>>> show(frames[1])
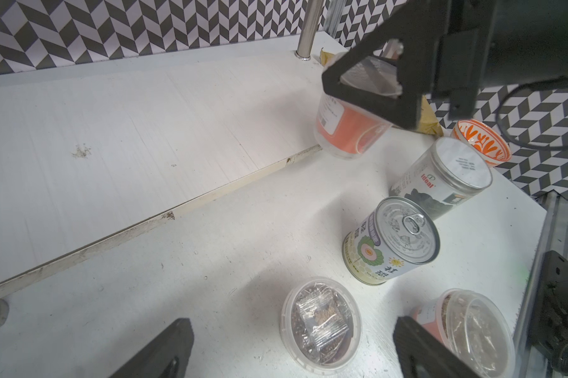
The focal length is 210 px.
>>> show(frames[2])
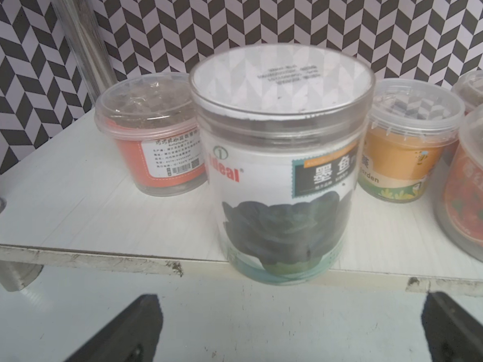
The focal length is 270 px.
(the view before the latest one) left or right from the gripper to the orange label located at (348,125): Right
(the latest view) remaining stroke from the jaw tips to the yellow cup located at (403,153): 12.1 centimeters
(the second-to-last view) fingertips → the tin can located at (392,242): 16.0 centimeters
